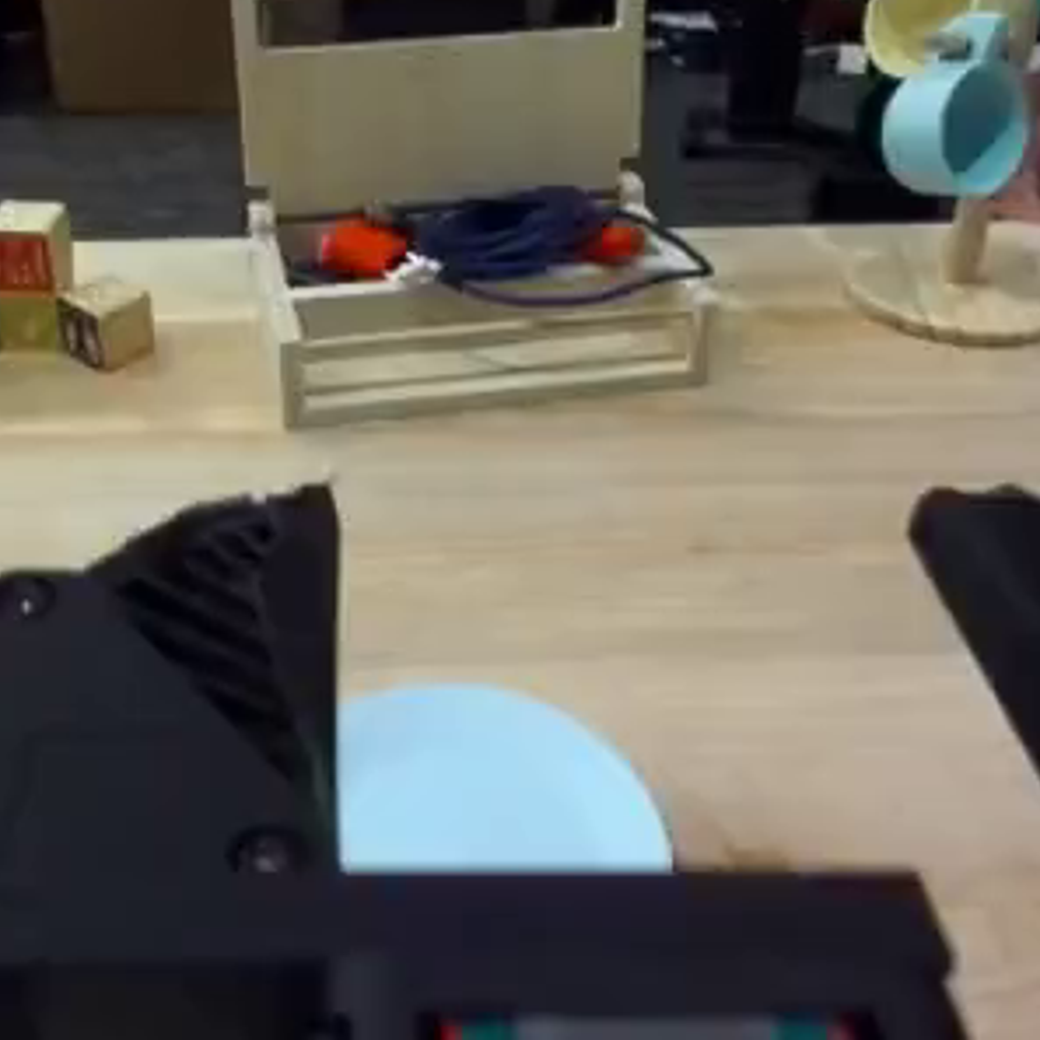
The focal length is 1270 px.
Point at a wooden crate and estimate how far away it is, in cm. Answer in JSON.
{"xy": [407, 117], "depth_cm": 57.5}
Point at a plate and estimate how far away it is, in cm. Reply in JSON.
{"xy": [484, 789], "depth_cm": 36.6}
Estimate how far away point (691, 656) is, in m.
0.414
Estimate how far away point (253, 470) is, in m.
0.503
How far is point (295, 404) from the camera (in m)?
0.521
